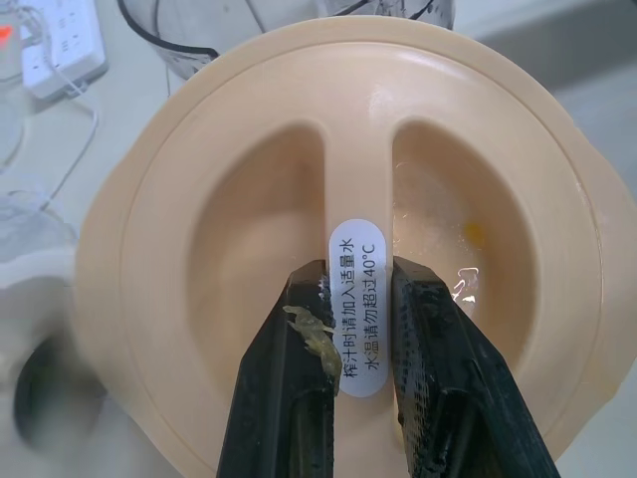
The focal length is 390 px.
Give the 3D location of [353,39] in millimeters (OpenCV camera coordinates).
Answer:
(9, -53, 102)

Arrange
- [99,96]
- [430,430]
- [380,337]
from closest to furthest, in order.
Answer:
[430,430]
[380,337]
[99,96]

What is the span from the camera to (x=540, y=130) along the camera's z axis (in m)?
0.102

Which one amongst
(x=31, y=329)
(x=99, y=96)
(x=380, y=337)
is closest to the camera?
(x=380, y=337)

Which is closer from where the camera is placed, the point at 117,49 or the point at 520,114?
the point at 520,114

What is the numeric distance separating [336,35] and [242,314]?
8.1cm

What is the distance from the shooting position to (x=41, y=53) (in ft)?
1.447

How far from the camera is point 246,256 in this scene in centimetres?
11.4

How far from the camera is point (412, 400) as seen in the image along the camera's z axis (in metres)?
0.073

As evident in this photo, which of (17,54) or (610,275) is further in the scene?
(17,54)

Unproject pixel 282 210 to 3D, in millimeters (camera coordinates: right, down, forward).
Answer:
(-11, -9, 113)

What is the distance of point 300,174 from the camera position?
0.109m

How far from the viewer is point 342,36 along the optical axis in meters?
0.102

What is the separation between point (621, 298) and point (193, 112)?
0.389 feet

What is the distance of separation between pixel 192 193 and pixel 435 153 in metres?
0.065

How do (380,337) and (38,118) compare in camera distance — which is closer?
(380,337)

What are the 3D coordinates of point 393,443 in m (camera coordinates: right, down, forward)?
(0.018, 0.049, 0.094)

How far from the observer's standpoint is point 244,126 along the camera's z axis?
0.325ft

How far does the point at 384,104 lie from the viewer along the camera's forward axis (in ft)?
0.325

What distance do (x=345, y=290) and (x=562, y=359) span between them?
57 millimetres

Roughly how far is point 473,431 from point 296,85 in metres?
0.086

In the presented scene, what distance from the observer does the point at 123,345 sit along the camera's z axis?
98 millimetres

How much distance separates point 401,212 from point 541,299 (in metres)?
0.044
